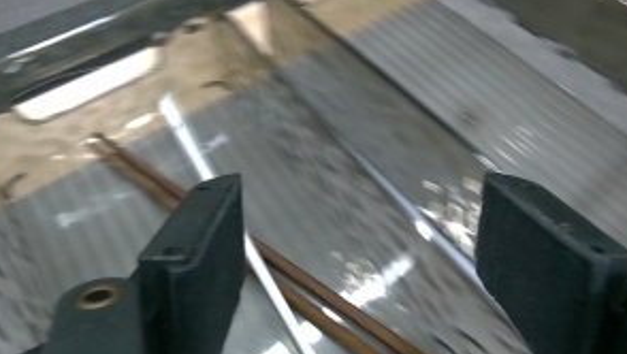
Estimate the camera's range to the spot at pixel (361, 124). (Unit: cm)
Answer:
26.6 cm
nearer the camera? the spot at pixel (7, 43) or the spot at pixel (487, 124)
Answer:
the spot at pixel (487, 124)
camera to the white chopstick @ (195, 148) distance pls
(Unit: cm)
Answer:
28.9 cm
